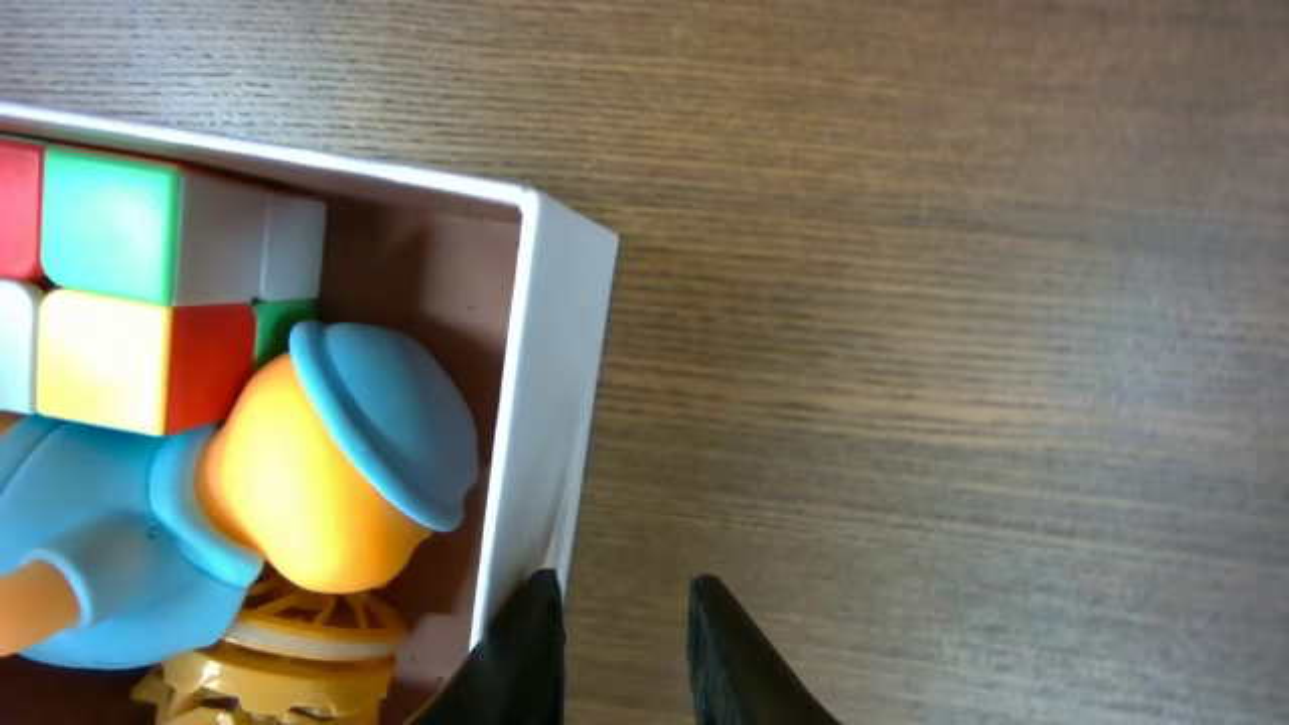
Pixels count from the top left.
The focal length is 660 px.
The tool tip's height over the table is 7.3 centimeters.
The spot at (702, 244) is 0.0 centimeters above the table.
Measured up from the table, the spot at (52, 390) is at 5.1 centimeters.
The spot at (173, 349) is 4.8 centimeters above the table.
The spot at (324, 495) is 4.7 centimeters above the table.
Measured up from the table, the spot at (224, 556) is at 4.6 centimeters.
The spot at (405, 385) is 3.3 centimeters above the table.
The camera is 16.2 centimeters above the table.
